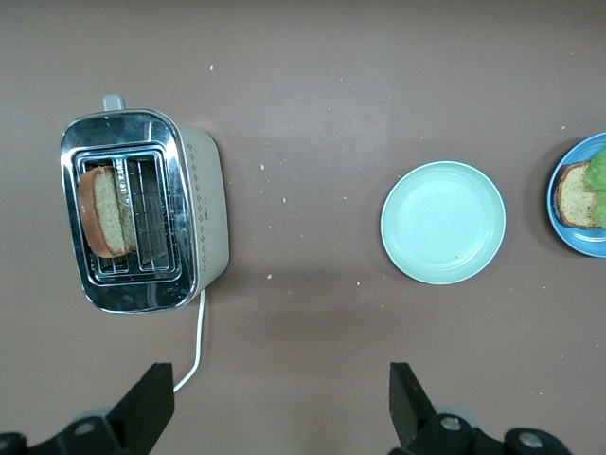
Is the toaster to the right or left of the gripper in the image? left
To move the bread slice at x=106, y=220 onto the spot where the toaster at x=165, y=161 is, which way and how far in camera left/right, up/down and forward/back? Measure in cm. Use signs: + is right and down and forward. [5.7, -7.0, 2.3]
